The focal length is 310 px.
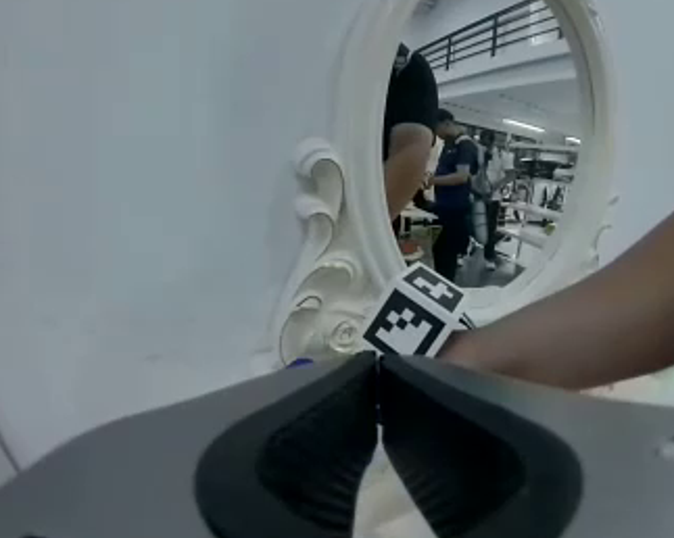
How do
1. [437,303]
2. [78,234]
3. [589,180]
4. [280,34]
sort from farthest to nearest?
1. [589,180]
2. [78,234]
3. [280,34]
4. [437,303]

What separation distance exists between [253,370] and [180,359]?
10.5 centimetres

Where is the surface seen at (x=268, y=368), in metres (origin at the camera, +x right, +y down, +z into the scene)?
(-0.094, 0.137, 0.435)

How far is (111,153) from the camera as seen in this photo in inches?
12.35

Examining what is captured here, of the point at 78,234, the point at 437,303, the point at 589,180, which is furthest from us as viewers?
the point at 589,180

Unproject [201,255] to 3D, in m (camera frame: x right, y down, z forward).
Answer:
(-0.171, -0.013, 0.387)

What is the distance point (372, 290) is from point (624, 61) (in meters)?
0.701

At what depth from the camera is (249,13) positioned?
28.0 cm

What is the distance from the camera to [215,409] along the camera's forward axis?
0.254 feet

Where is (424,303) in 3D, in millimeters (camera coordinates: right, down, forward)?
(72, 30, 258)

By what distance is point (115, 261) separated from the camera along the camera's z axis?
36.5 cm

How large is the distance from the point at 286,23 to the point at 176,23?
130 mm

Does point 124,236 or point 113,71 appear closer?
point 113,71

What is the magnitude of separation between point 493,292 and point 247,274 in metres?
0.430

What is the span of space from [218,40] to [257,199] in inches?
7.66

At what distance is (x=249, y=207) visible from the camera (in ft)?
1.236

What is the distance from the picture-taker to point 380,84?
312mm

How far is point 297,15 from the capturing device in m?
0.291

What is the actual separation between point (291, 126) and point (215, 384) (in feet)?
1.267

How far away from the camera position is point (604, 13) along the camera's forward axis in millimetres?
345

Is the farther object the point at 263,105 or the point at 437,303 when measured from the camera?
the point at 263,105

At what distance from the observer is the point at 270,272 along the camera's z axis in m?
0.416

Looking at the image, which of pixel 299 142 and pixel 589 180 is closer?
pixel 299 142
